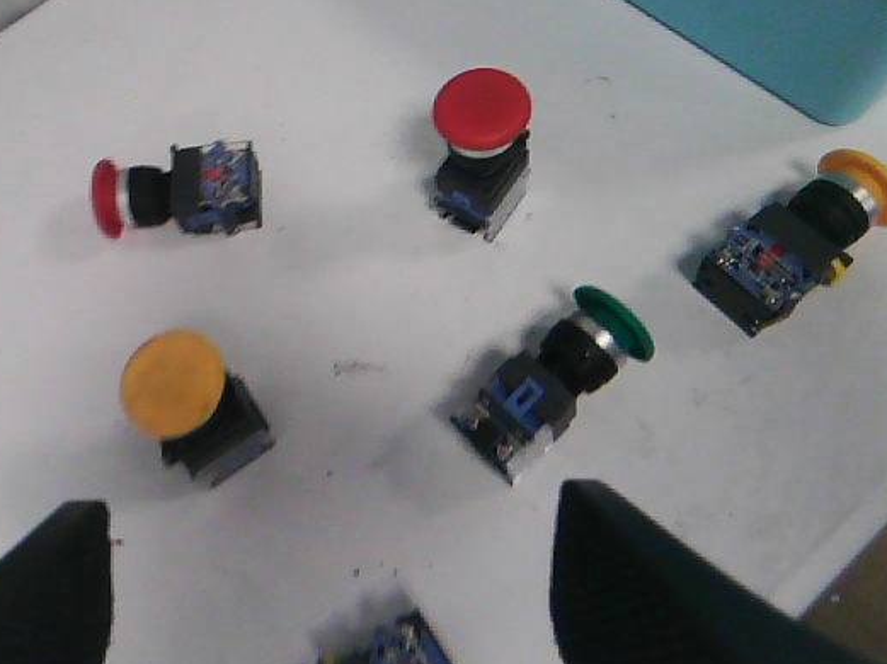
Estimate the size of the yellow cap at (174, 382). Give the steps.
True size ≈ 3.8 cm
Edges: (134, 423), (213, 344)
Size in pixels = sqrt((213 - 134)^2 + (423 - 344)^2) = 112 px
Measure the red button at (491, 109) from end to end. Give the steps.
True size ≈ 3.7 cm
Edges: (433, 109), (530, 109)
Size in pixels = 530 - 433 = 97 px
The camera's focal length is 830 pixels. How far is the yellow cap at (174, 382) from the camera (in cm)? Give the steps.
Depth = focal length * true size / size in pixels = 830 * 3.8 / 112 = 28.2 cm
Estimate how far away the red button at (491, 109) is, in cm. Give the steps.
Depth = focal length * true size / size in pixels = 830 * 3.7 / 97 = 31.7 cm
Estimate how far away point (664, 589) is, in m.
0.082
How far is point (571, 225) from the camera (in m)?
0.376
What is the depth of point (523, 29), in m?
0.426
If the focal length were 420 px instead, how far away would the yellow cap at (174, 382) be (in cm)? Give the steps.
Depth = focal length * true size / size in pixels = 420 * 3.8 / 112 = 14.2 cm
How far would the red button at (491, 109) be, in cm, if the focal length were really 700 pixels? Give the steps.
Depth = focal length * true size / size in pixels = 700 * 3.7 / 97 = 26.7 cm
